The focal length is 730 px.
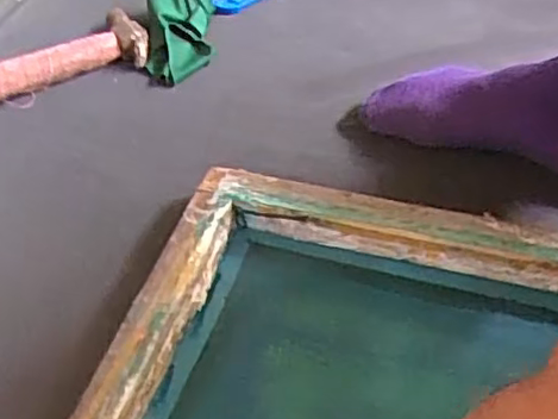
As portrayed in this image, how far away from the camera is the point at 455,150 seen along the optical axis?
609mm

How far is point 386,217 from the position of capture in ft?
1.772

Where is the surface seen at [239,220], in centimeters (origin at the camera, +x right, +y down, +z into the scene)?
(-3.2, 0.9, 59.2)

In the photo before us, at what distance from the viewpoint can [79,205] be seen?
623mm

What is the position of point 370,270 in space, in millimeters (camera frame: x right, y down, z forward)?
(69, 46, 554)

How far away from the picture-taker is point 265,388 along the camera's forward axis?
1.623ft

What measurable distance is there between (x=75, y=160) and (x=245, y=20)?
238 mm

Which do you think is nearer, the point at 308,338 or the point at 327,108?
the point at 308,338

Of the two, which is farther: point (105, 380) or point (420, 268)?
point (420, 268)

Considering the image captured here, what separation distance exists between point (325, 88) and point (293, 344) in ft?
0.930

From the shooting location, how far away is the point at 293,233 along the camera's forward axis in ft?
1.871

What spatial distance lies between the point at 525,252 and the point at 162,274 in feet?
0.837

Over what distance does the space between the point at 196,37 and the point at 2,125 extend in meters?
0.207

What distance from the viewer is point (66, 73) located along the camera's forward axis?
2.275 ft

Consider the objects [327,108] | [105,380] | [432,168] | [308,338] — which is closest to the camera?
[105,380]

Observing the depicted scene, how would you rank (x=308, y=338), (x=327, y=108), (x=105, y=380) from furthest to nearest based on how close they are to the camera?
(x=327, y=108)
(x=308, y=338)
(x=105, y=380)

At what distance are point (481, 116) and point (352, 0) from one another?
0.246m

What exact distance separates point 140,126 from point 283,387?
30.1 centimetres

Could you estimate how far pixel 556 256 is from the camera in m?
0.509

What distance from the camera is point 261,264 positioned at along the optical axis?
561 millimetres

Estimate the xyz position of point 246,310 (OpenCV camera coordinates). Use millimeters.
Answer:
(-24, 74, 537)

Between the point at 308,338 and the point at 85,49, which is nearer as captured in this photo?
the point at 308,338

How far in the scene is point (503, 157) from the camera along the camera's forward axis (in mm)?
591
